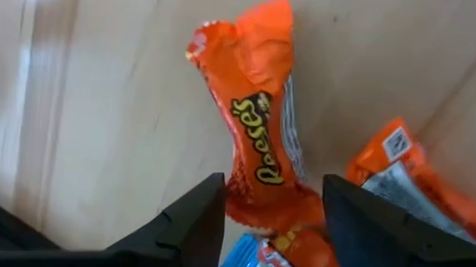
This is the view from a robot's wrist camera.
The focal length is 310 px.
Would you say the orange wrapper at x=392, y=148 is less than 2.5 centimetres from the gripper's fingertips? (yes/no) no
